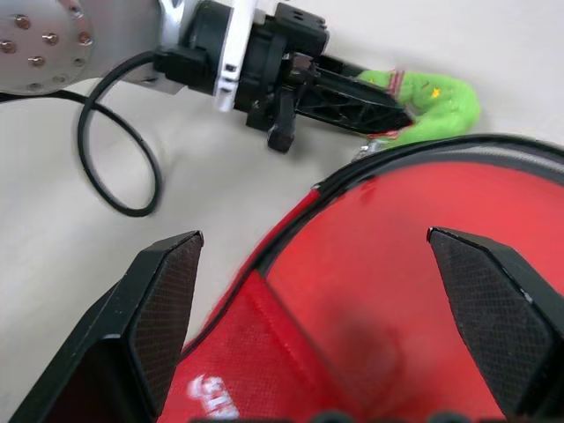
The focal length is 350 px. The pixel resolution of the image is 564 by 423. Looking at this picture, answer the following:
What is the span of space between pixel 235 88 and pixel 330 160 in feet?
0.26

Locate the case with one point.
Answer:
[388,274]

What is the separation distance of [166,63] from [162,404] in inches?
6.54

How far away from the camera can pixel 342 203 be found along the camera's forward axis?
0.634 ft

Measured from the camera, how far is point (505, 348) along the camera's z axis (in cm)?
7.0

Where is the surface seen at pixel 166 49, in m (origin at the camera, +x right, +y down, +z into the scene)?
(-0.059, -0.085, 0.183)

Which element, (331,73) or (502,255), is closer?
(502,255)

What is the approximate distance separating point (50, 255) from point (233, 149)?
0.445 ft

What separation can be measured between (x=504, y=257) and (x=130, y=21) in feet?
0.63

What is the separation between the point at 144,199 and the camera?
23.1cm

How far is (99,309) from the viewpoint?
0.07 m

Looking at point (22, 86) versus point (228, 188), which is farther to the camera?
point (228, 188)

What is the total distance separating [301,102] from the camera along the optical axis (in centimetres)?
20.5

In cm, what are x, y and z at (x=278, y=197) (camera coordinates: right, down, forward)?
(0.0, -0.8, 21.8)

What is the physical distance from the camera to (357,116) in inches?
8.26

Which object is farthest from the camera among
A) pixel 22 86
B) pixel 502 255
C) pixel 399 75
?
pixel 399 75

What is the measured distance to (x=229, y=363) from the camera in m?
0.16

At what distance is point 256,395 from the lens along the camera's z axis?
0.15 m
